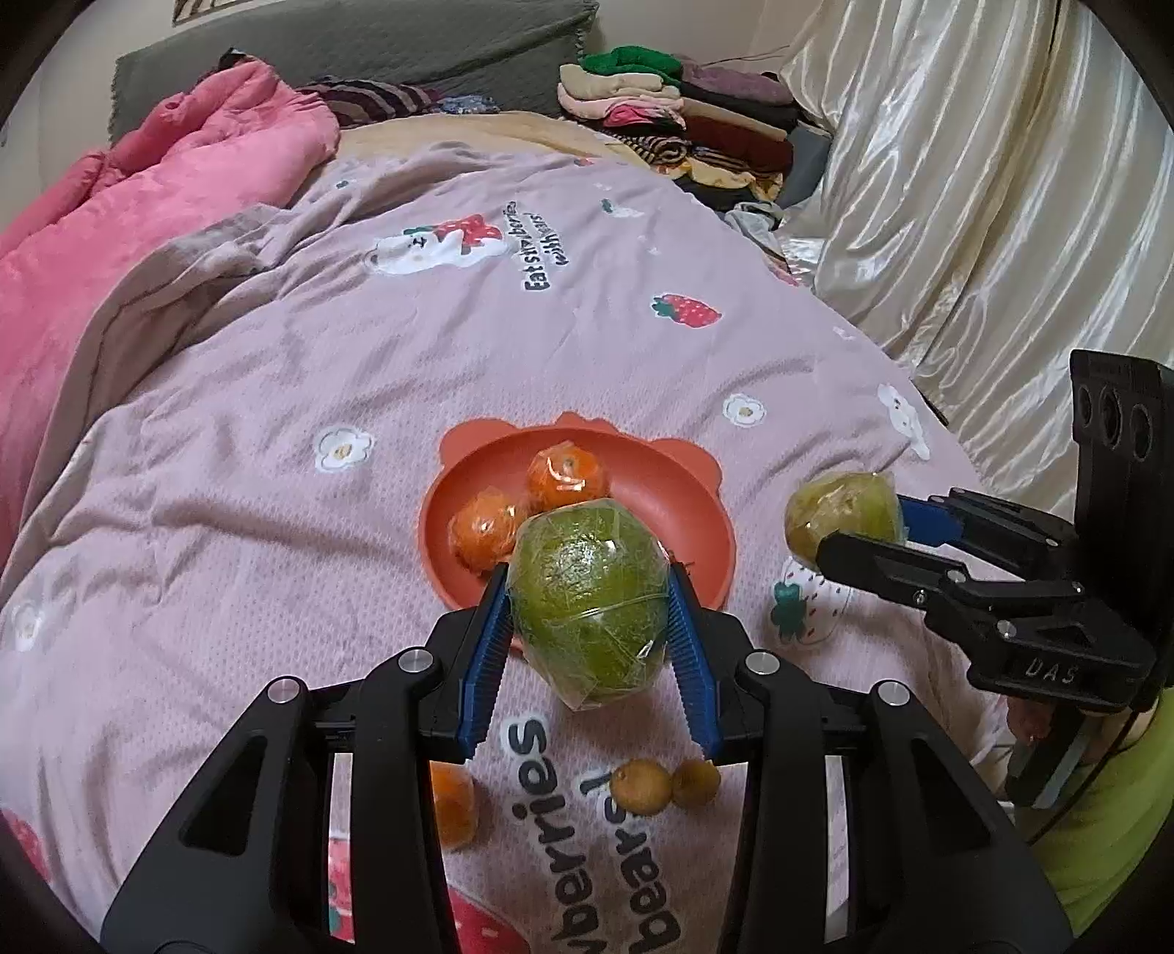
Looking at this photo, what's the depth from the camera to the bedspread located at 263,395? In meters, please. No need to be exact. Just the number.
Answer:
0.23
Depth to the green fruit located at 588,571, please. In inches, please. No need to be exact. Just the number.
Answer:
4
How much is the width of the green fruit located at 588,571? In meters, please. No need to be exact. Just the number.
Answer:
0.04
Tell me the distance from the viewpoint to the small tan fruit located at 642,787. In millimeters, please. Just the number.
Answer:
153
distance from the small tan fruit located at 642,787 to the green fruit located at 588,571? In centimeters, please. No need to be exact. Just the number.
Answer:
12
